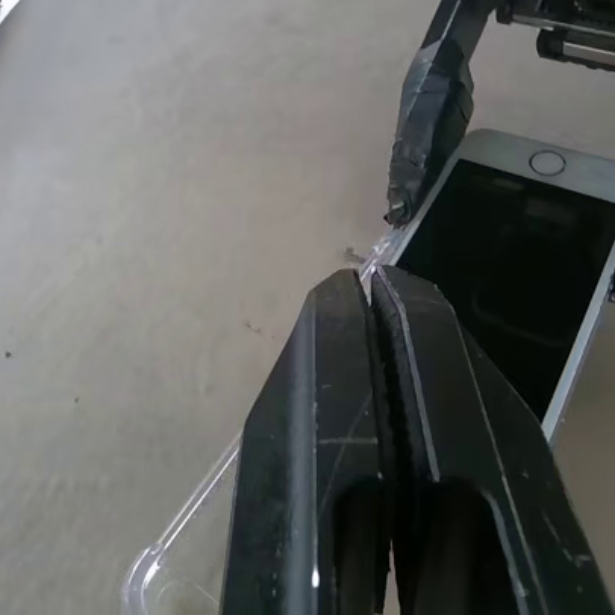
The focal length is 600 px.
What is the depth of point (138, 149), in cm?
21.9
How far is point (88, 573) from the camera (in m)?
0.134
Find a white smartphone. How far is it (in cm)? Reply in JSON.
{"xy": [520, 229], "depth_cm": 16.5}
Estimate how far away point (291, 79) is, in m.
0.245
